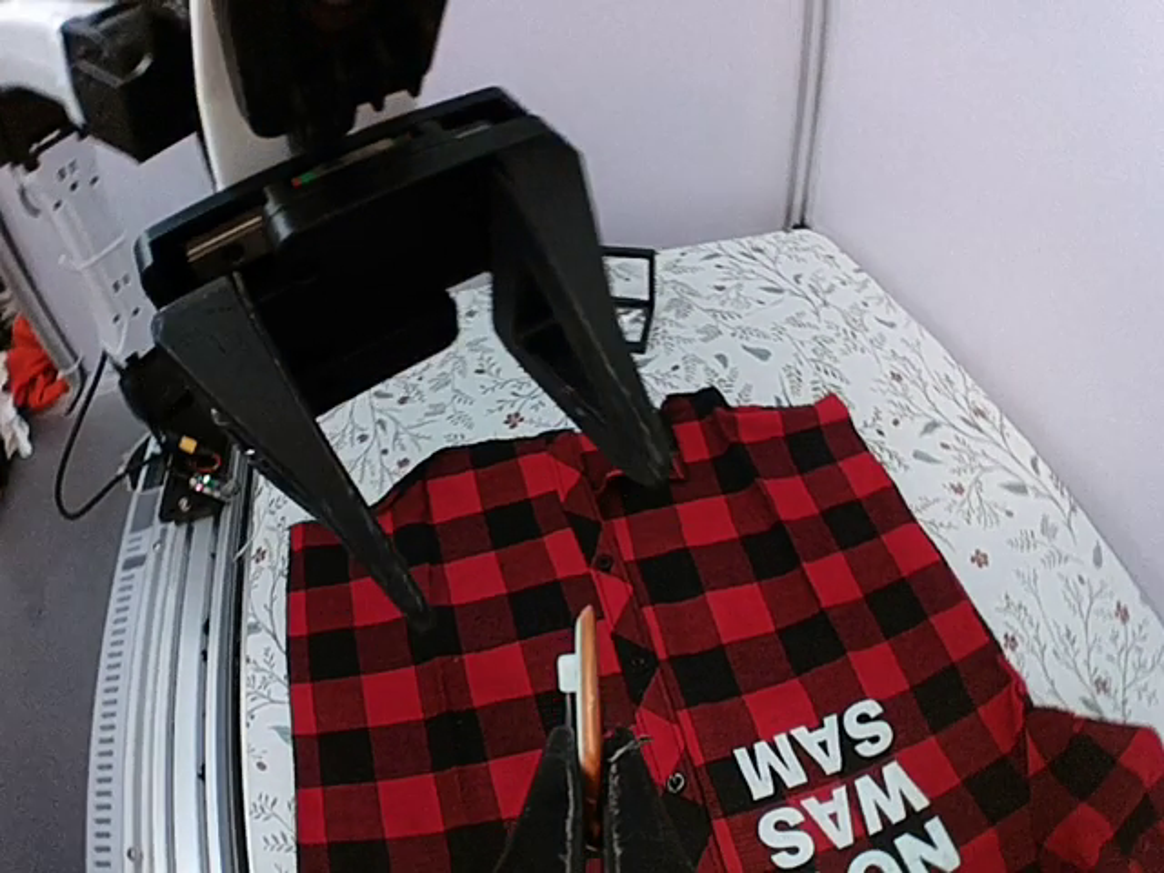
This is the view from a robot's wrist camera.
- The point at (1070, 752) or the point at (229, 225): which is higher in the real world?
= point at (229, 225)
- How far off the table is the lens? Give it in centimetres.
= 38.6
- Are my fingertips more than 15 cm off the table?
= yes
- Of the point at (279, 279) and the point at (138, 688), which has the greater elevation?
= point at (279, 279)
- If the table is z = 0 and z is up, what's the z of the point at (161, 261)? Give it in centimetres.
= 33.4
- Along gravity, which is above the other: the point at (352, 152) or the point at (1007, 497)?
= point at (352, 152)
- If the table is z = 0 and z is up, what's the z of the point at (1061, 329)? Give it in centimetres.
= 10.9
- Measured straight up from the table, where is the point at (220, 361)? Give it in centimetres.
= 32.0
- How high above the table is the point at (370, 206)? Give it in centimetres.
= 33.2
